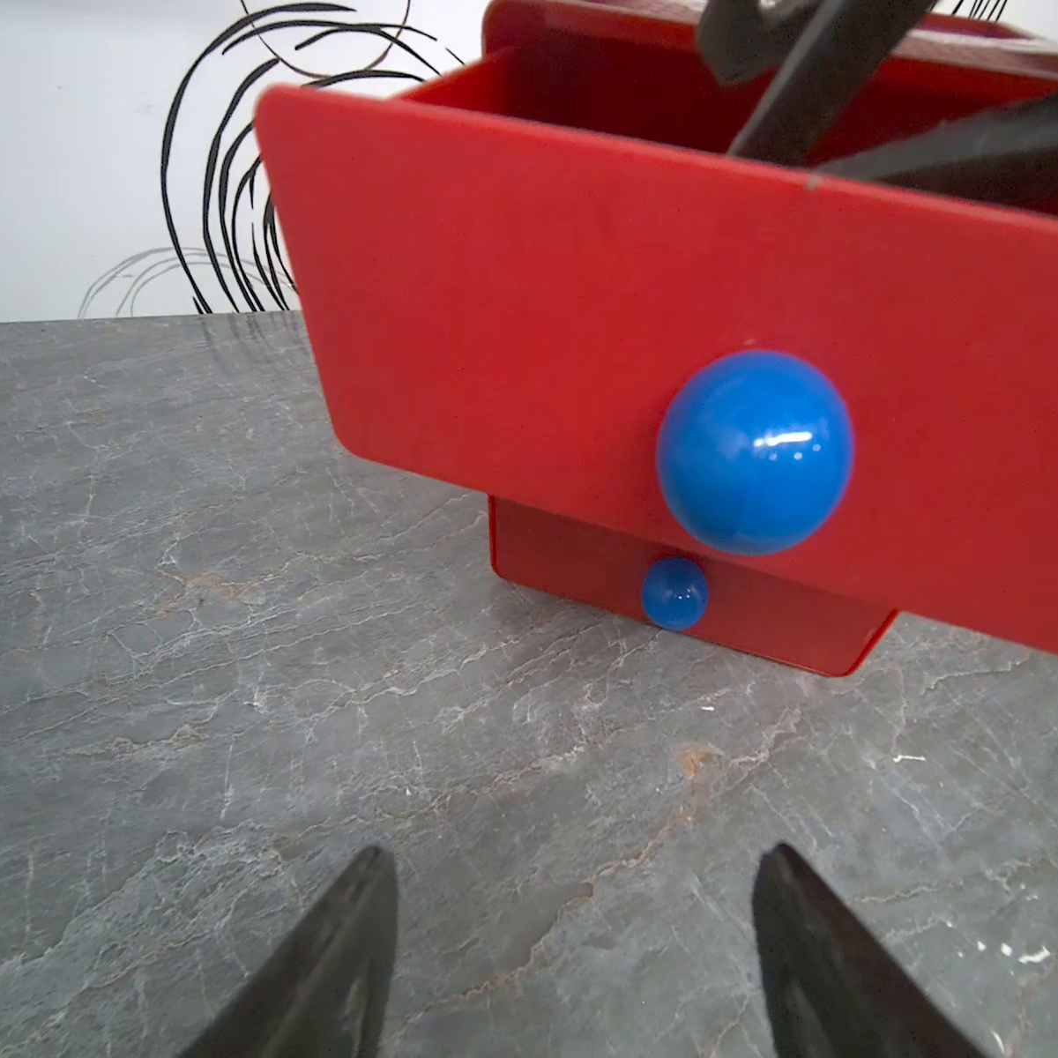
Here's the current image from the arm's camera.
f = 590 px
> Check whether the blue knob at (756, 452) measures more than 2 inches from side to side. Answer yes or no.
No
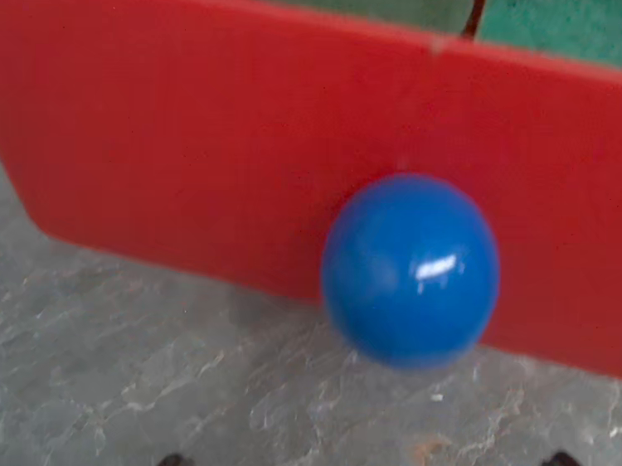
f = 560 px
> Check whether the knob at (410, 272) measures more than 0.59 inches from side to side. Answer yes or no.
Yes
